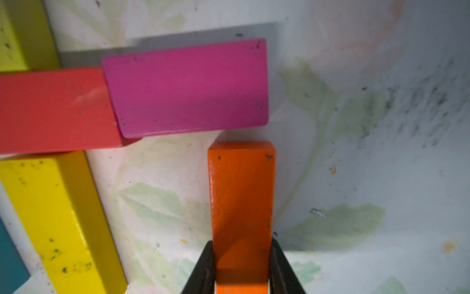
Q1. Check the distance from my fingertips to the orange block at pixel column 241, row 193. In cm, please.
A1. 4.3

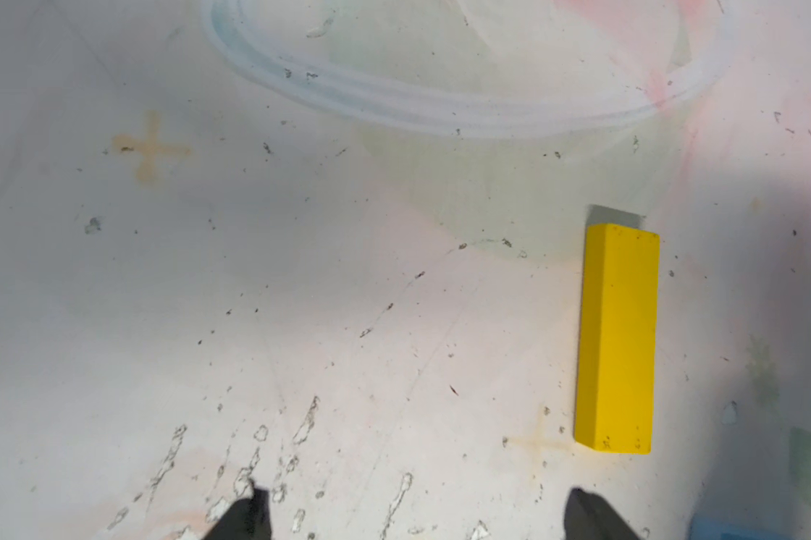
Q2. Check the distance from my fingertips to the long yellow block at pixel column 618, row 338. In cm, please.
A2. 14.1

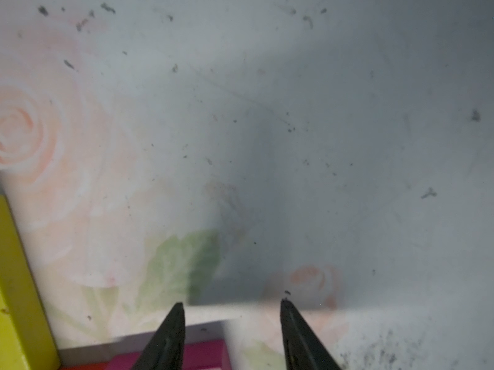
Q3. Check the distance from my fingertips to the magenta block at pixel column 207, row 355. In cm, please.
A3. 2.4

